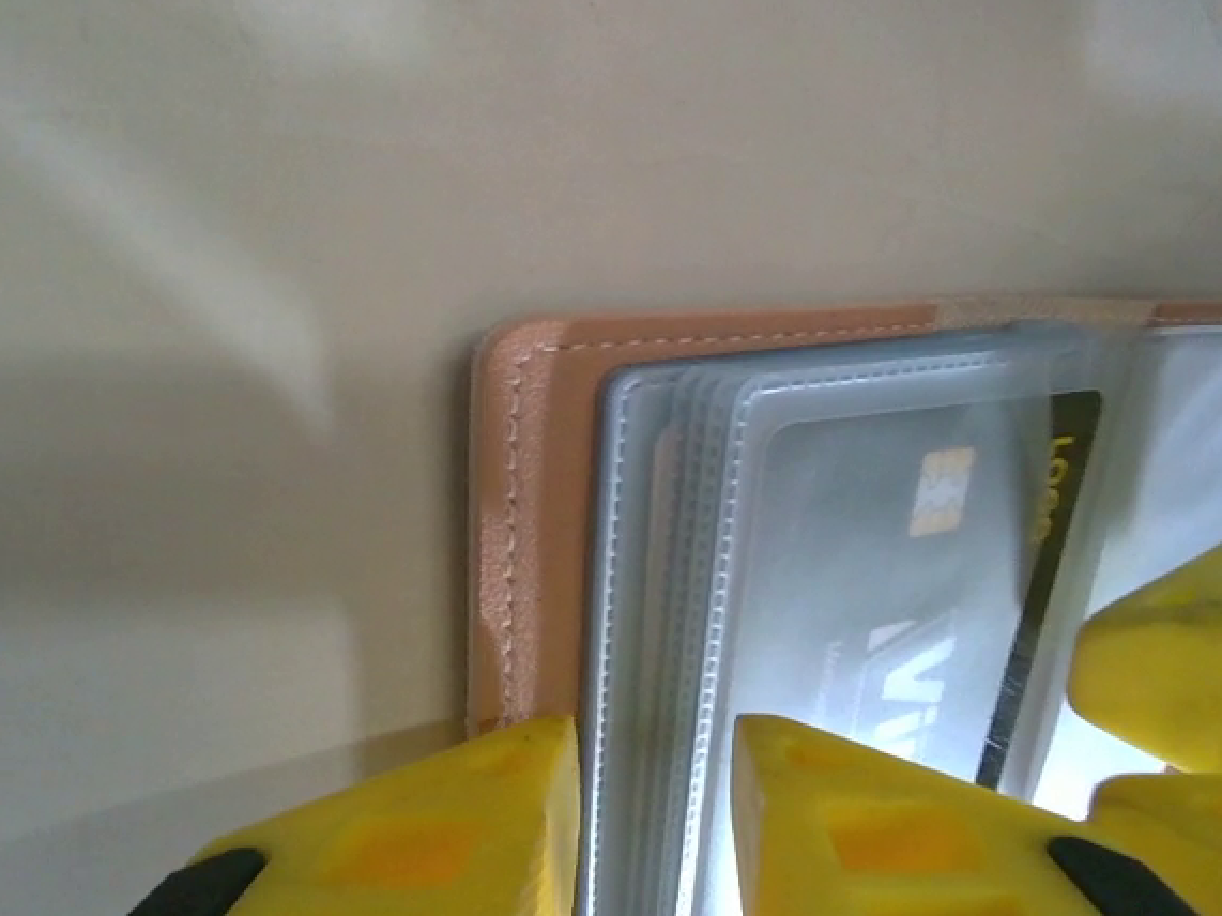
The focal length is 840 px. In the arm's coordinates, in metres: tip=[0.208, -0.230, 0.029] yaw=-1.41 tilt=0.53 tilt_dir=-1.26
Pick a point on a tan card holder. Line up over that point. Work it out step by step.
Tan card holder: at (516, 510)
Spot straight below the gripper: (650, 752)
Gap right in the picture: about -0.011 m
Gap up in the picture: about 0.030 m
Picture right, in the arm's axes = (cos(yaw), sin(yaw)) = (cos(-1.41), sin(-1.41)) = (0.160, -0.987)
Picture up, in the arm's axes = (-sin(yaw), cos(yaw)) = (0.987, 0.160)
Move = gap right * picture right + gap up * picture up = -0.011 * (0.160, -0.987) + 0.030 * (0.987, 0.160) = (0.028, 0.016) m
Goal = tip + move = (0.208, -0.230) + (0.028, 0.016) = (0.236, -0.214) m
Length of the move = sqrt(0.028^2 + 0.016^2) = 0.032 m
Lined up to begin with (within 0.02 m)? 0.032 >= 0.02, so no
